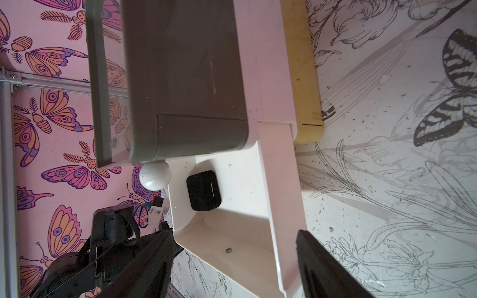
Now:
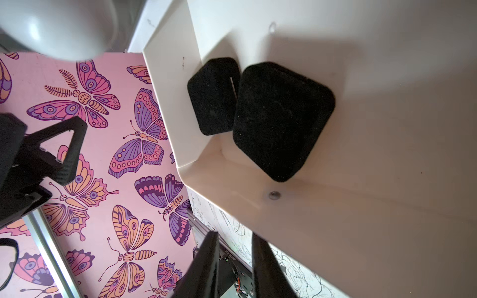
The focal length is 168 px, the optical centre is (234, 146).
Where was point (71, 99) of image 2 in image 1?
[82, 164]
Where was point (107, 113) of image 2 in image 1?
[108, 177]
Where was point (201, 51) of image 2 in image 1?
[196, 159]
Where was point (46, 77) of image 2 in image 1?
[67, 146]
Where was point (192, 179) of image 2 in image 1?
[184, 239]
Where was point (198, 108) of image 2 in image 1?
[191, 191]
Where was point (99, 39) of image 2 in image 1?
[165, 184]
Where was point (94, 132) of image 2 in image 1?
[93, 192]
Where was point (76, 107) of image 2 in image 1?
[83, 171]
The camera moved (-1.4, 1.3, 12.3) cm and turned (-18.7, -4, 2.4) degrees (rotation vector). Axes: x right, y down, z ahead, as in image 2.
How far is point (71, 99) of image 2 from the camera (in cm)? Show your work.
Match in image 1: (82, 164)
Lens distortion: small
Without the rotation = (82, 164) rotated by (18.7, 4, -2.4) degrees = (100, 115)
Parallax in x = 100 - 71 = 29 px
Pixels from centre = 100 - 234 = -134 px
Depth = (focal length * move right - pixels from centre * move ahead) / parallax = (168 * (-1.4) - (-134) * 12.3) / 29 = (-235.2 - (-1648.2)) / 29 = 1413 / 29 = 48.7 cm
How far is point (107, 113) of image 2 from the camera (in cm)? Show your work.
Match in image 1: (108, 177)
Lens distortion: small
Without the rotation = (108, 177) rotated by (18.7, 4, -2.4) degrees = (127, 126)
Parallax in x = 127 - 107 = 20 px
Pixels from centre = 127 - 234 = -107 px
Depth = (focal length * move right - pixels from centre * move ahead) / parallax = (168 * (-1.4) - (-107) * 12.3) / 20 = (-235.2 - (-1316.1)) / 20 = 1080.9 / 20 = 54.0 cm
